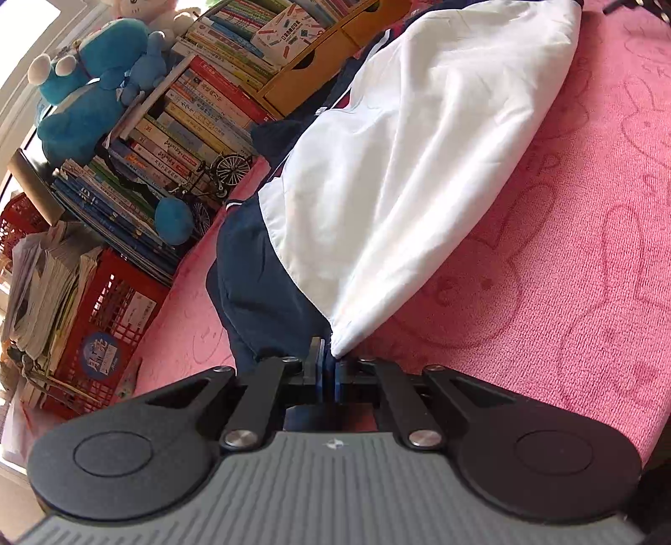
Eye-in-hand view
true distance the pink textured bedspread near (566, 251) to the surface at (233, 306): 185 mm
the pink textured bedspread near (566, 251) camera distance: 107 mm
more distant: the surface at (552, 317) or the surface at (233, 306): the surface at (233, 306)
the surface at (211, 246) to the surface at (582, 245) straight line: 419 mm
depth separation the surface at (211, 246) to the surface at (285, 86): 74 mm
